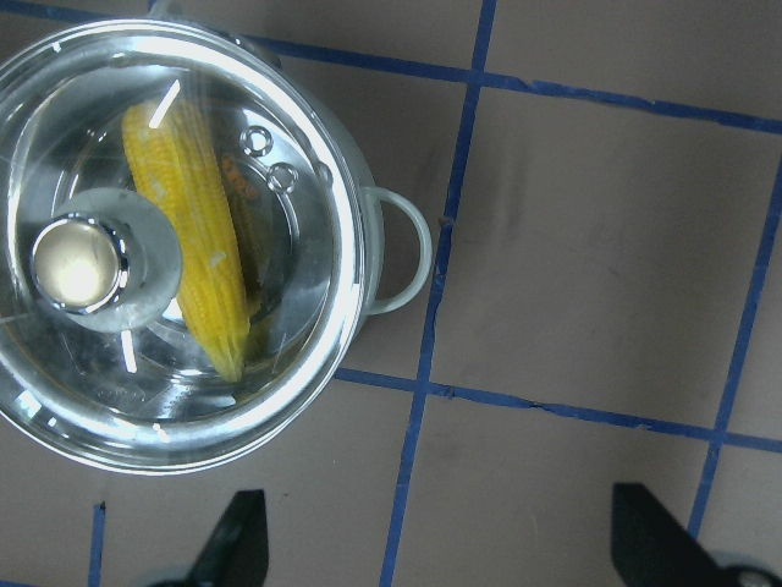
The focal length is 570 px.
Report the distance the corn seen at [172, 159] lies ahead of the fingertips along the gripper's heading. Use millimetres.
194 mm along the approach axis.
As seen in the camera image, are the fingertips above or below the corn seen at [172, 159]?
In the camera image, the fingertips are below the corn seen at [172, 159].
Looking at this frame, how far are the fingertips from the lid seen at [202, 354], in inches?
10.6 in.
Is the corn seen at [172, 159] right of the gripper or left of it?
Easy: left.
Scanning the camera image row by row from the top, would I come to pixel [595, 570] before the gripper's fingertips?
No.
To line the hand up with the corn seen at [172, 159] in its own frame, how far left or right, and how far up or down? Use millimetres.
Move the gripper 145 mm left and 117 mm up.
